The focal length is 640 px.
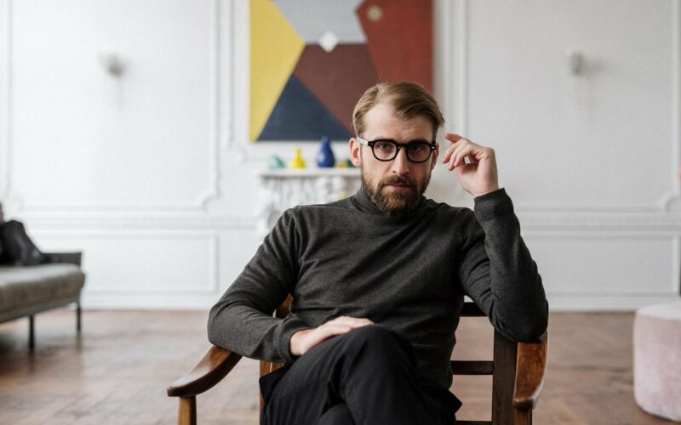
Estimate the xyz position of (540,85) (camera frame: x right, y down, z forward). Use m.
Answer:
(1.73, -1.10, 5.54)

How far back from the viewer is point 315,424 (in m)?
1.13

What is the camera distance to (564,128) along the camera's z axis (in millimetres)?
5531

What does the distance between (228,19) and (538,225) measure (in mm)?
3214

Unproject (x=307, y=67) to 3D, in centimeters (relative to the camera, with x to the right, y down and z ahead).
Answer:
(-28, -124, 549)

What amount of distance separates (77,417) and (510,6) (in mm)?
4693

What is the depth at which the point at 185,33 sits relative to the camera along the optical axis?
5594 millimetres

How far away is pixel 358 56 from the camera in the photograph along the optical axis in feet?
18.0

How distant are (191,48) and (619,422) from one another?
4.50 m

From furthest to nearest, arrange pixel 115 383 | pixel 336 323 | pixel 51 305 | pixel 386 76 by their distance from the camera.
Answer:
pixel 386 76 → pixel 51 305 → pixel 115 383 → pixel 336 323

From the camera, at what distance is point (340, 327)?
113 cm

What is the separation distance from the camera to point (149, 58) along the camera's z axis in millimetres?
5590

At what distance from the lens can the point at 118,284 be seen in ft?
18.2

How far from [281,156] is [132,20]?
1760 millimetres

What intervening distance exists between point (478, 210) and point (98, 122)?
4.97 m

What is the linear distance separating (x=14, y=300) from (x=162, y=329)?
3.89 ft

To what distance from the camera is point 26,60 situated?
564 cm

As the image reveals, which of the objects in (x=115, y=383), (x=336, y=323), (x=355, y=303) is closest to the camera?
(x=336, y=323)

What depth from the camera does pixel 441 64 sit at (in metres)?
5.58

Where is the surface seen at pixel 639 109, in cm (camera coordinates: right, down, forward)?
(258, -89, 553)

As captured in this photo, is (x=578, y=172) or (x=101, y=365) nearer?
(x=101, y=365)

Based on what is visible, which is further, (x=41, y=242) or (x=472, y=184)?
(x=41, y=242)
